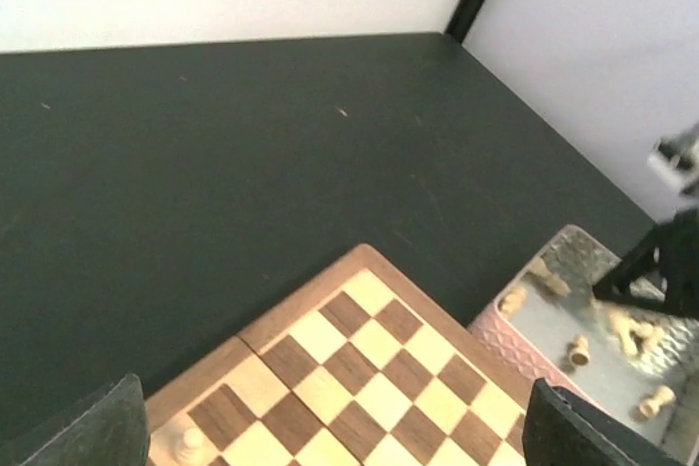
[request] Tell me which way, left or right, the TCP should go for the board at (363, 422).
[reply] right
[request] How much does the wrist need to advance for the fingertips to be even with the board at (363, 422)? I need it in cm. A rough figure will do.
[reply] Close to 18 cm.
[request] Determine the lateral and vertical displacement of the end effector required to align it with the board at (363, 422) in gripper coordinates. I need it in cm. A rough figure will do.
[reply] Shift 2 cm to the right and 18 cm down.
